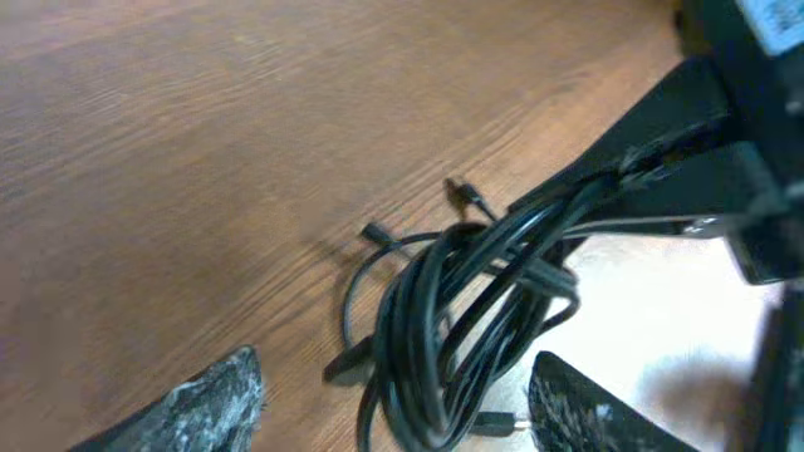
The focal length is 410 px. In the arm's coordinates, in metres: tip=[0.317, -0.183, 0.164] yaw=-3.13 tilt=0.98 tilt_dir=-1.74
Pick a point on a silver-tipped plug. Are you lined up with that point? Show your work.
Silver-tipped plug: at (499, 422)
Spot straight below the gripper: (375, 385)
Gap right in the image ≈ 0.116 m
Gap up in the image ≈ 0.001 m
Image right, in the arm's axes = (cos(yaw), sin(yaw)) = (cos(-3.13), sin(-3.13)) = (-1.000, -0.012)
Image up, in the arm's axes = (-sin(yaw), cos(yaw)) = (0.012, -1.000)
Move = gap right × image right + gap up × image up = 0.116 × (-1.000, -0.012) + 0.001 × (0.012, -1.000) = (-0.116, -0.002) m
New position = tip + move = (0.317, -0.183) + (-0.116, -0.002) = (0.201, -0.185) m
Length of the move = √((-0.116)² + (-0.002)²) = 0.116 m
Lined up (within 0.02 m)? 0.116 ≥ 0.02, so no
